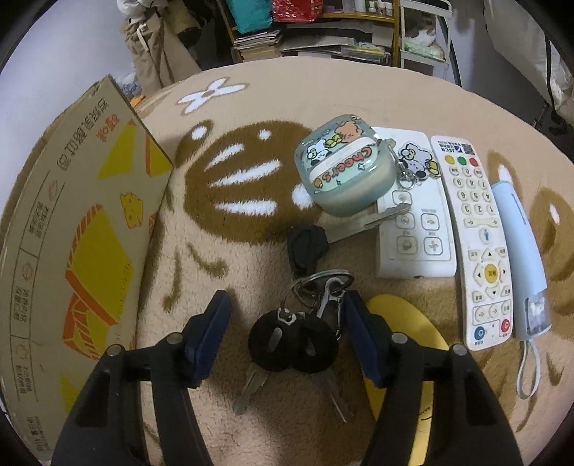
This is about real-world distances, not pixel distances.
1. How much is the distance from the point at 281,257 to the point at 334,193?
about 4.7 centimetres
2. So how far is the point at 313,418 from the point at 389,351?
about 6.2 centimetres
3. how far the point at 203,234 from the point at 445,139
about 18.9 centimetres
4. Taking the point at 334,193 as the closer one, how much farther is the point at 203,234?
about 3.0 centimetres
5. Range to the point at 445,139?
about 12.0 centimetres
6. Depth to the point at 126,224, please.
about 12.3 centimetres
7. What's the camera's distance to the point at 313,418?
about 8.7 centimetres
8. how far away is the point at 281,257 from the camera in this shot
about 12.7 centimetres
